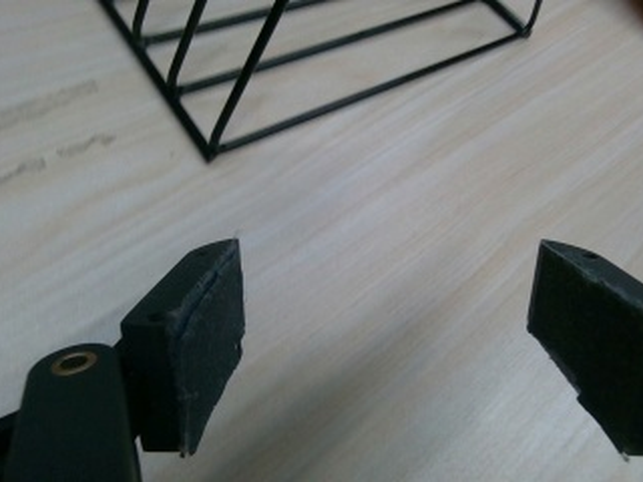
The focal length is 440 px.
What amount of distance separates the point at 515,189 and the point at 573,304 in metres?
0.110

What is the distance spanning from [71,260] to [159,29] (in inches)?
4.44

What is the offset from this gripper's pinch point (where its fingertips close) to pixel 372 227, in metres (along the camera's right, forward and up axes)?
(0.002, 0.049, 0.012)

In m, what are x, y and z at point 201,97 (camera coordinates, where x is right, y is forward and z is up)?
(-0.048, 0.179, 0.058)

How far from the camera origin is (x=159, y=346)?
0.218 feet

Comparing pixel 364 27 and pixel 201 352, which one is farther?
pixel 364 27

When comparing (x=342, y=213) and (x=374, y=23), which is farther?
(x=374, y=23)

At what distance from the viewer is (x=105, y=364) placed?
66 mm

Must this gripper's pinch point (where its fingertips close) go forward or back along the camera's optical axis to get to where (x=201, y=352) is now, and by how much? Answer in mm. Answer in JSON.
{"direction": "back", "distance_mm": 38}

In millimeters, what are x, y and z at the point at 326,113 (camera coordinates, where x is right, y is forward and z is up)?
(2, 184, 54)

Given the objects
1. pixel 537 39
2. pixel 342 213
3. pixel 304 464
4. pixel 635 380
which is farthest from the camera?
pixel 537 39

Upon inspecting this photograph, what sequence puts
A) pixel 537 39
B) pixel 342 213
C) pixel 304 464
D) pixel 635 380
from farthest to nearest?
pixel 537 39, pixel 342 213, pixel 304 464, pixel 635 380

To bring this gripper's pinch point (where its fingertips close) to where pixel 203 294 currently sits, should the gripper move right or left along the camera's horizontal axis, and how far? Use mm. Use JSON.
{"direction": "left", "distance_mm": 37}

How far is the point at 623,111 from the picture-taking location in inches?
8.64

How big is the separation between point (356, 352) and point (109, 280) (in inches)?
3.15

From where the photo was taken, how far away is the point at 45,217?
14.5cm

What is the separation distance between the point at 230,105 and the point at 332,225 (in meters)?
0.056

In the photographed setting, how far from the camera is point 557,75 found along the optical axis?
225 millimetres

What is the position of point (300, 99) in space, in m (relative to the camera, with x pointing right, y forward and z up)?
(-0.009, 0.187, 0.060)

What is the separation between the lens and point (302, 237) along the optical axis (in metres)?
0.155

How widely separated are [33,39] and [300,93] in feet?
0.349

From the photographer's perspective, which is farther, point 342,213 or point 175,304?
point 342,213

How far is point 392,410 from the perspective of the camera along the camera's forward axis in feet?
0.433

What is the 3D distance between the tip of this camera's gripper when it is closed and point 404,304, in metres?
0.041

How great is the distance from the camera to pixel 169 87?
175 mm

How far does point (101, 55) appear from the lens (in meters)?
0.180
